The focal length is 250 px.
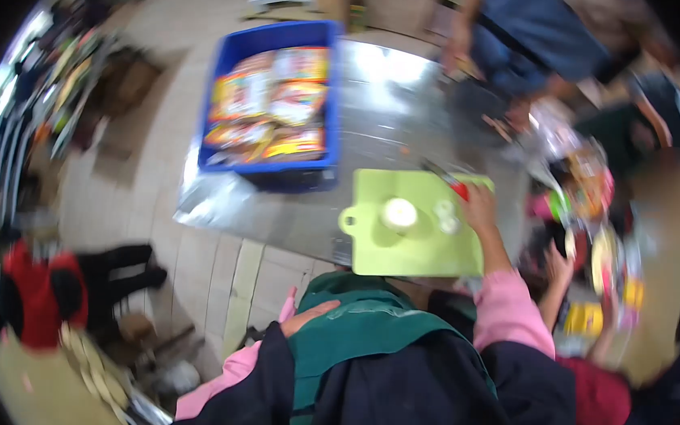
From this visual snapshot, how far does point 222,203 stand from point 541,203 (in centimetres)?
92.3

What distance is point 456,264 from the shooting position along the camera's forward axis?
51.4 centimetres

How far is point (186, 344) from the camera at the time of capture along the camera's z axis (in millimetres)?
1290

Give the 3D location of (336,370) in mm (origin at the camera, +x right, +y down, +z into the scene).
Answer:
(-3, 140, 189)

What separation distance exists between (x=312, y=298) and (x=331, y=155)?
387 mm

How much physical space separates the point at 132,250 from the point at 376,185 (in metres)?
1.82

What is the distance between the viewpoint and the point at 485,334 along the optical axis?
0.30 metres

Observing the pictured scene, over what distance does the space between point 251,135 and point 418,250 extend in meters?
0.44

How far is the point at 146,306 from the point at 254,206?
1.52m

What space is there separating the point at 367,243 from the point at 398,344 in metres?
0.34

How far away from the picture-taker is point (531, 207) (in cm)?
59.0

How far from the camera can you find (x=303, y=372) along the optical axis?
7.68 inches

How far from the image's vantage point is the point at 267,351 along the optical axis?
244 millimetres

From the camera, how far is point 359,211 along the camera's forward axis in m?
0.55

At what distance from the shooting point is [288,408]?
15.7 centimetres

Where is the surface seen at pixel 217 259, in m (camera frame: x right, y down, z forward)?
(-0.707, 0.259, 1.294)

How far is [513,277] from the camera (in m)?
0.34

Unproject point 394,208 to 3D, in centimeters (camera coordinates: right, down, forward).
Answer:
(11.5, -0.9, 52.0)
